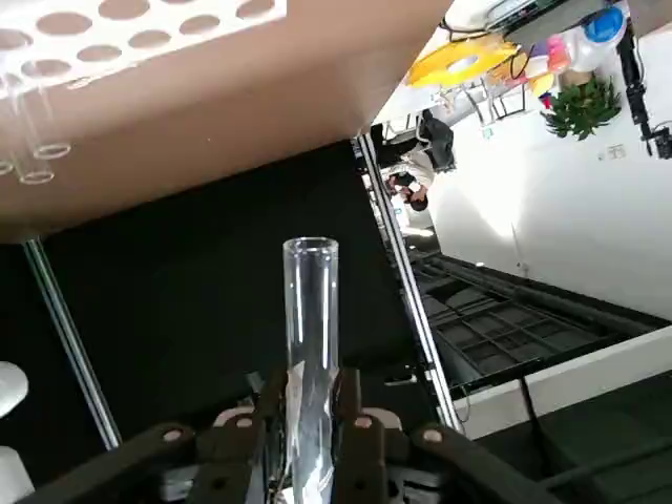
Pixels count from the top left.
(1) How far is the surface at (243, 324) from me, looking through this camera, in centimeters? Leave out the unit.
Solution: 143.5
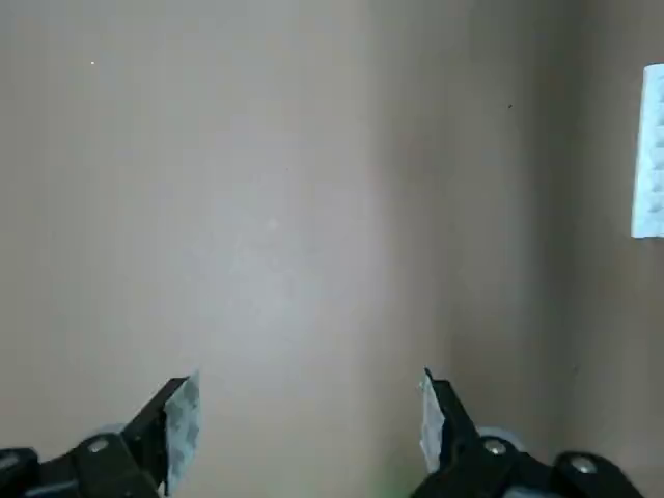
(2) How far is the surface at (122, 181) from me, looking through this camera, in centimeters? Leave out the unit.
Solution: 54.4
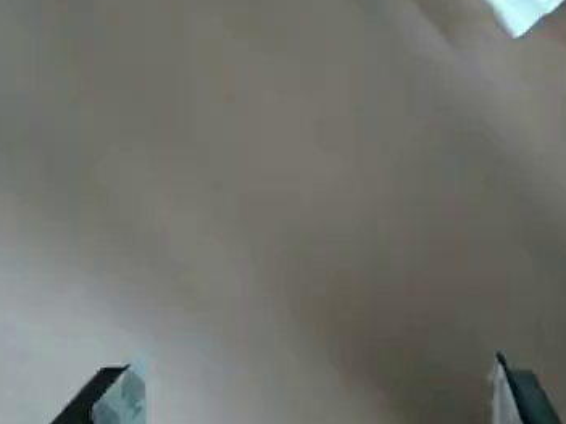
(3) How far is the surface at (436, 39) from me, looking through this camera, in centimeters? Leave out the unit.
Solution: 50.6
